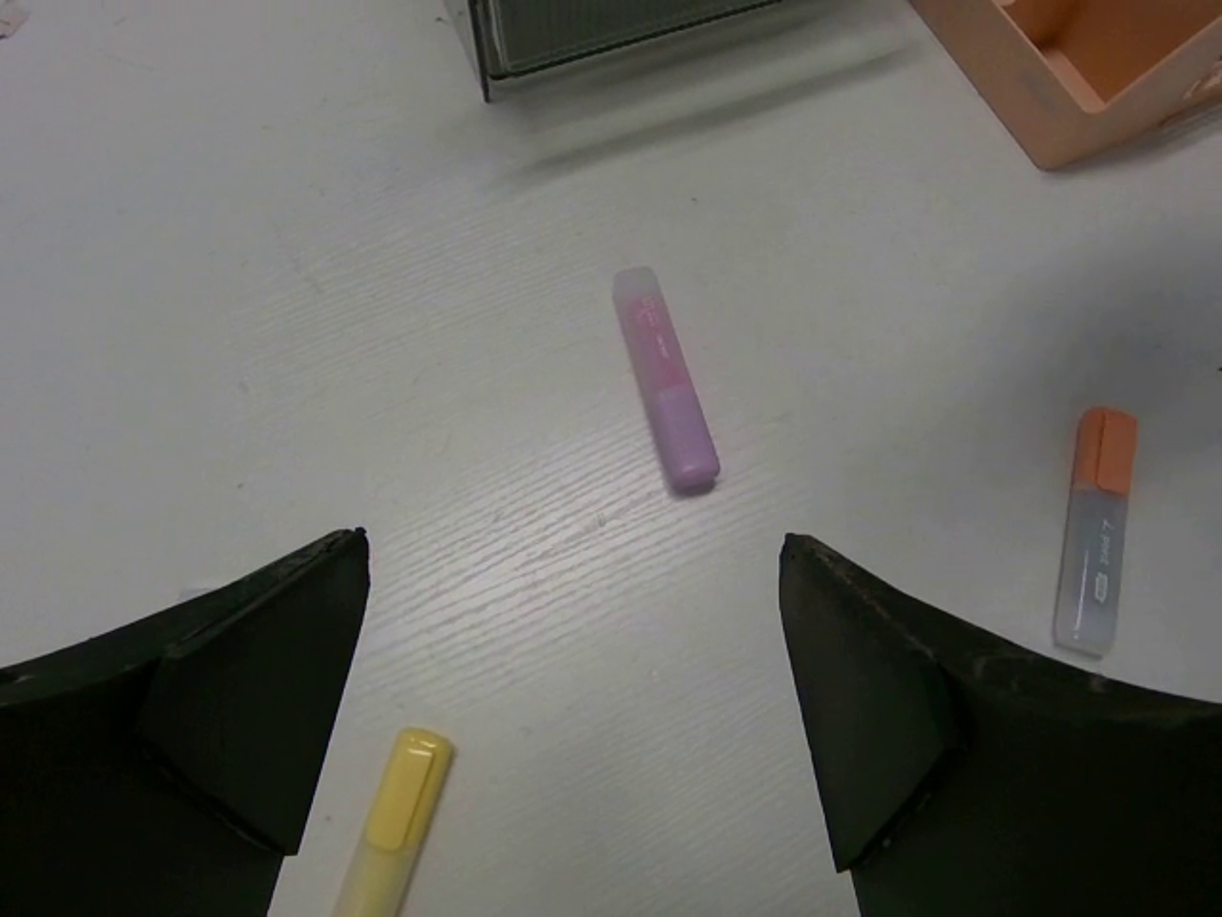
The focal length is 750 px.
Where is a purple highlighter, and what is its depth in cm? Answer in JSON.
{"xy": [667, 375], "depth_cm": 35.8}
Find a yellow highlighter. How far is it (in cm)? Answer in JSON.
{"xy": [396, 812], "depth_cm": 29.5}
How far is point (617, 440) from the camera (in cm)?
36.3
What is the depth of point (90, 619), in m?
0.333
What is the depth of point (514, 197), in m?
0.409
